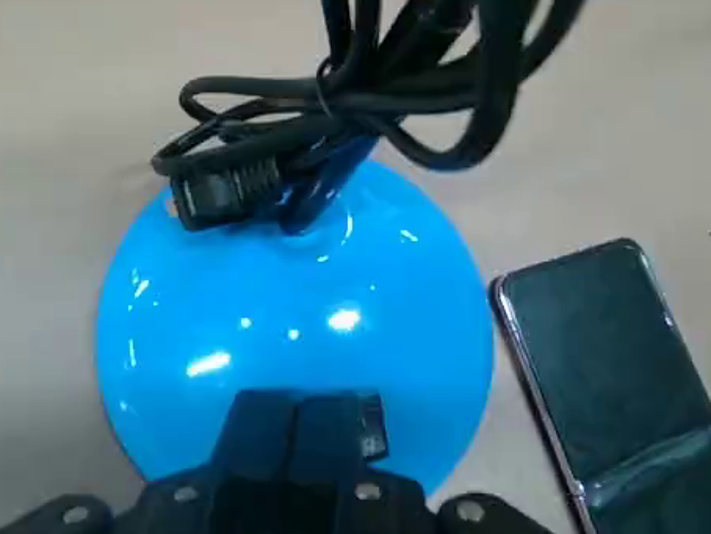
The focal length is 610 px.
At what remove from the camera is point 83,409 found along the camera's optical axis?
191 millimetres

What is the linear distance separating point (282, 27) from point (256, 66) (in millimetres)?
23

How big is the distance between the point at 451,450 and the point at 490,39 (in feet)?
0.573

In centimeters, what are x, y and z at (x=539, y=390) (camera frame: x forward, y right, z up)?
(23.3, 6.9, -4.6)

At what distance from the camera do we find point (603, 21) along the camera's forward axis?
0.300m

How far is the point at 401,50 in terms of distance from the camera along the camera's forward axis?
0.110 metres

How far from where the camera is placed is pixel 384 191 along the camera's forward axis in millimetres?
228

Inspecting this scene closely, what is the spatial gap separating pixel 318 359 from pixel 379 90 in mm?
124

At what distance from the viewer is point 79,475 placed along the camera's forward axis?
18.6 centimetres

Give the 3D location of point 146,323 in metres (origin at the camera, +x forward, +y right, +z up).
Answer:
(0.195, -0.068, -0.018)

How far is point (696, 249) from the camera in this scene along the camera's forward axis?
279 millimetres

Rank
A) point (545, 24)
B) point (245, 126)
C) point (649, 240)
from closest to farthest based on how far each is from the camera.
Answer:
point (545, 24) → point (245, 126) → point (649, 240)

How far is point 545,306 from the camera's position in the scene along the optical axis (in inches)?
9.56

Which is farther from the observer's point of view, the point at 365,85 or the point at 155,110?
the point at 155,110

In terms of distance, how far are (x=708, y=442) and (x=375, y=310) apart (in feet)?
0.474

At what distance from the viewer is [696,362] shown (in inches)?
10.37

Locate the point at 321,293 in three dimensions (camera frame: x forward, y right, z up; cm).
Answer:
(21.8, -1.2, -0.9)

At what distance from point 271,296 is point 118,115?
3.48 inches

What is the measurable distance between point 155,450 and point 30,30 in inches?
6.24

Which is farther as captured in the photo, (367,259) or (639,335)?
(639,335)

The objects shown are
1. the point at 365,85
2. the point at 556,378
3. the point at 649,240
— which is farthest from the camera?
the point at 649,240

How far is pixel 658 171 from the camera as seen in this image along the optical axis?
0.933ft

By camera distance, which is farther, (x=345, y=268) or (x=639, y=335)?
(x=639, y=335)
